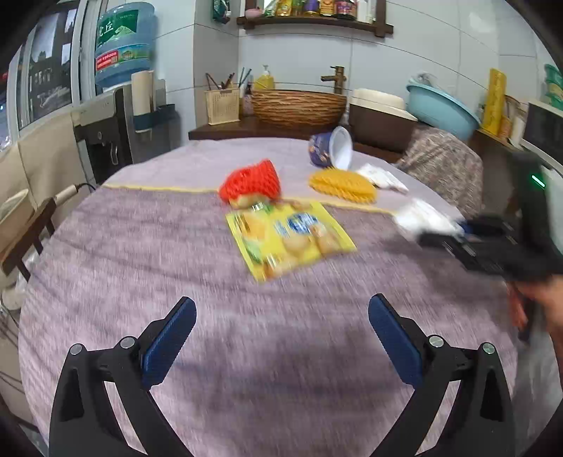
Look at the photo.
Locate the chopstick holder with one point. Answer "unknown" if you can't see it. [223, 105]
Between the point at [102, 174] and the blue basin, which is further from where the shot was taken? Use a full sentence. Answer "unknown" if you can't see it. Of the pair the blue basin and the point at [102, 174], the one farther out is the point at [102, 174].
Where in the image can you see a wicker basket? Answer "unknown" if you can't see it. [299, 105]
